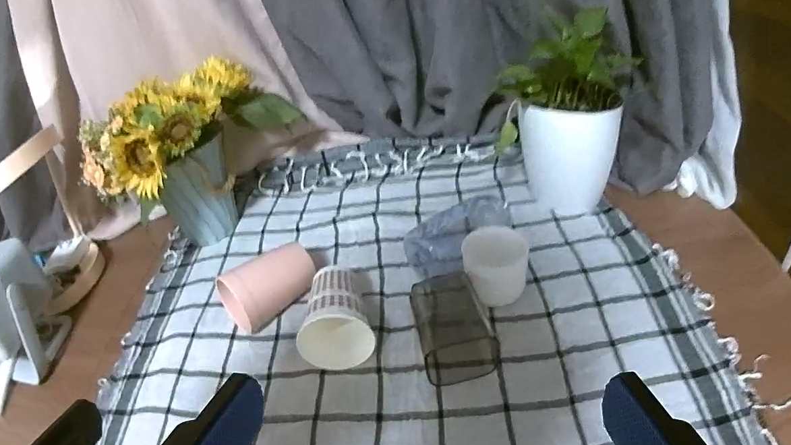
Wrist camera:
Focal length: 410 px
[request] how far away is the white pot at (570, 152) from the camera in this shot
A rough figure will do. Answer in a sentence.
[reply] From where the picture was taken, the white pot at (570, 152) is about 47 centimeters away.
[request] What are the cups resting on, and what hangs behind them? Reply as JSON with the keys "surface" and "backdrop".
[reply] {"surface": "fringed cloth", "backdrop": "curtains"}
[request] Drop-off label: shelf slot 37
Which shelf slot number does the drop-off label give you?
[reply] The label gives shelf slot 37.
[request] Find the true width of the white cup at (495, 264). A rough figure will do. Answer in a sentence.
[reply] A grasp on the white cup at (495, 264) requires a jaw opening of about 6 centimeters.
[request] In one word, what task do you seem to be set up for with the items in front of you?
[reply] Tidying
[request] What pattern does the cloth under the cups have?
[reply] Dark checks on white
